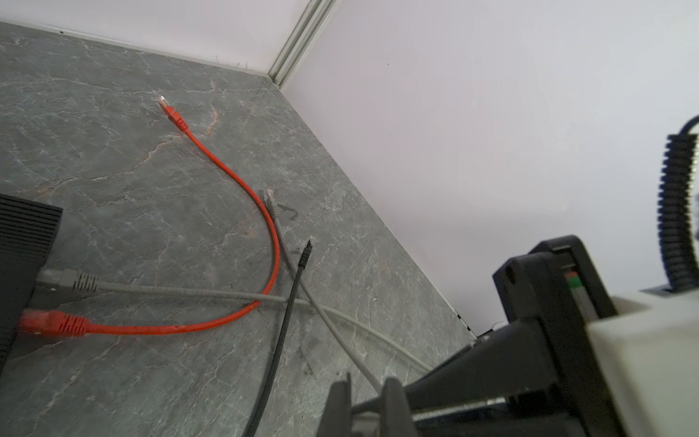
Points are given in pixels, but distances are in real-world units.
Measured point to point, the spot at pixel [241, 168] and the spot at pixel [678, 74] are 66 cm apart.
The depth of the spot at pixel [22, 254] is 21 cm.
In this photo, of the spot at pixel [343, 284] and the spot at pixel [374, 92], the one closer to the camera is the spot at pixel [343, 284].
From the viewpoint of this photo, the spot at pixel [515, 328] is 11 cm away.
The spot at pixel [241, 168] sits 45 cm from the camera.
